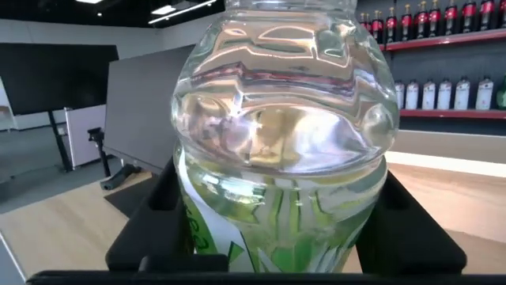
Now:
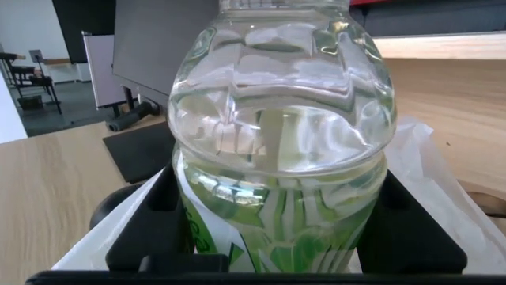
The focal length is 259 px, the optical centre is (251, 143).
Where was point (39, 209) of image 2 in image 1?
[88, 247]
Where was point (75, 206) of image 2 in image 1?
[112, 242]
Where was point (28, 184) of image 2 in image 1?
[66, 234]
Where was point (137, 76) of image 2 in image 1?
[134, 154]
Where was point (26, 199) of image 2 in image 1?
[74, 243]
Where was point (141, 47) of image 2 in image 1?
[137, 135]
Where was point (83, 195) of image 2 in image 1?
[113, 236]
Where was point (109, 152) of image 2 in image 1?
[114, 206]
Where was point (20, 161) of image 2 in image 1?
[45, 220]
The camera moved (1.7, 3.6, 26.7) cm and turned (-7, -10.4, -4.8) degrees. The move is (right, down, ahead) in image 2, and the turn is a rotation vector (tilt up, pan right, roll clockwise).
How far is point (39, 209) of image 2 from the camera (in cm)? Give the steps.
Match in image 1: (88, 247)
Lens distortion: small
With the camera's turn undone = (88, 247) rotated by (7, 10.4, 4.8) degrees = (146, 194)
Parallax in x = 146 - 39 = 107 px
Pixels from centre = 146 - 251 = -105 px
Depth = (focal length * move right - pixels from centre * move ahead) / parallax = (259 * 1.7 - (-105) * 26.7) / 107 = (440.3 - (-2803.5)) / 107 = 3243.8 / 107 = 30.3 cm
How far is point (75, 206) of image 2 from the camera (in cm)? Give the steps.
Match in image 1: (112, 242)
Lens distortion: small
With the camera's turn undone = (112, 242) rotated by (7, 10.4, 4.8) degrees = (166, 193)
Parallax in x = 166 - 75 = 91 px
Pixels from centre = 166 - 251 = -85 px
Depth = (focal length * move right - pixels from centre * move ahead) / parallax = (259 * 1.7 - (-85) * 26.7) / 91 = (440.3 - (-2269.5)) / 91 = 2709.8 / 91 = 29.8 cm
